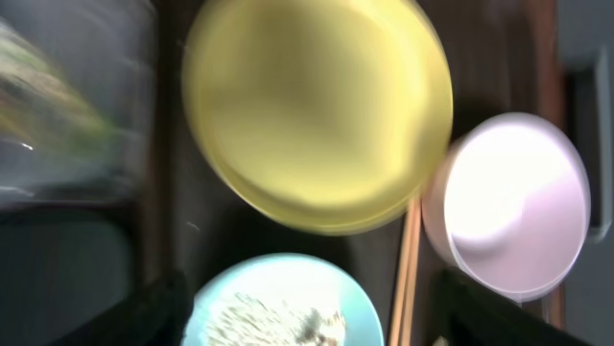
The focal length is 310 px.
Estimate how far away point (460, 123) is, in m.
0.255
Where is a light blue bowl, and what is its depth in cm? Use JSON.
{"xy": [280, 273], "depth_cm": 21.5}
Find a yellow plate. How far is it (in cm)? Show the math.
Pixel: (318, 87)
Edges: (188, 117), (451, 117)
Apparent span = 451 - 188 = 263 px
Actual span ≈ 18.2 cm
Distance from the camera = focal length × actual span / apparent span = 310 × 18.2 / 263 = 21.5 cm
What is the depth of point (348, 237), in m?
0.230
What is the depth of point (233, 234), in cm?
21.1
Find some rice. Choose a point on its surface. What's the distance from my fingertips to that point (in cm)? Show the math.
Where the fingertips would meet: at (306, 284), depth ≈ 9.5 cm
Rice: at (250, 321), depth ≈ 21.0 cm
Ahead = object depth - fingertip depth = 21.0 - 9.5 = 11.5 cm
Right of the fingertips ≈ -3.9 cm
Down from the fingertips ≈ 6.6 cm
Straight-line distance = √(ahead² + right² + down²) = √(11.5² + (-3.9)² + 6.6²) = 13.8 cm
